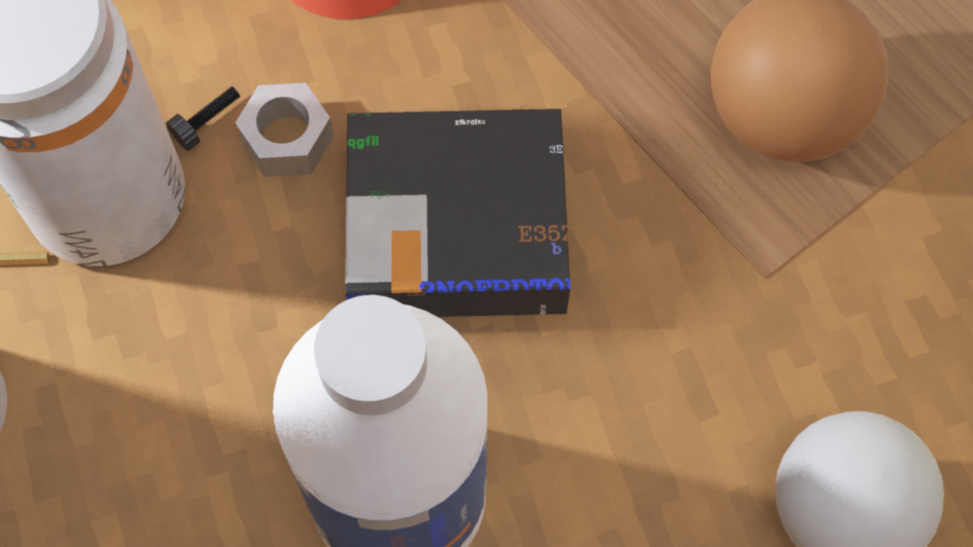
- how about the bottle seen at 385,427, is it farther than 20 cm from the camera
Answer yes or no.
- yes
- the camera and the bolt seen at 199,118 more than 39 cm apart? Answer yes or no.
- yes
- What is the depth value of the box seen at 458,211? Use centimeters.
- 56.7 cm
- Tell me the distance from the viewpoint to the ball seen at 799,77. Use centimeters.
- 55.0 cm
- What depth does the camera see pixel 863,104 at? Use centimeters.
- 55.9 cm
